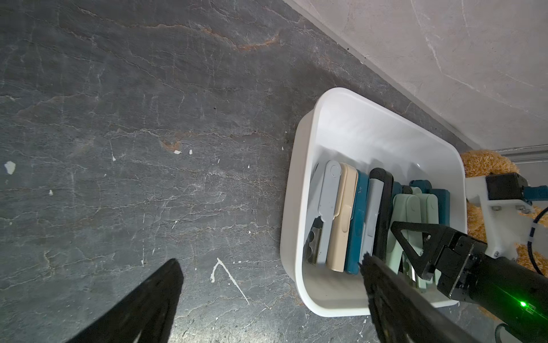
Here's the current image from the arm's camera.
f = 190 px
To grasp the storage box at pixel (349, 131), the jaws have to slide right.
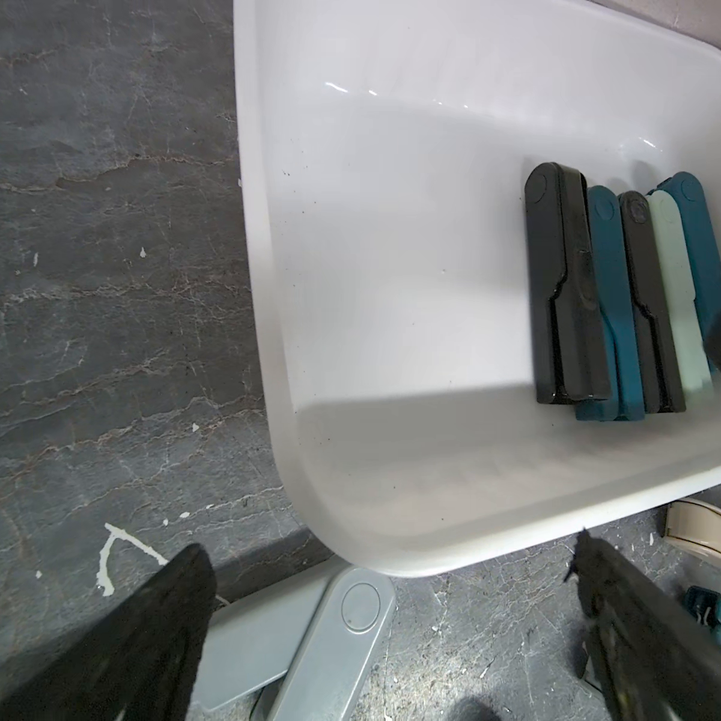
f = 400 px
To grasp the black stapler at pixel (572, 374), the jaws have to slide right.
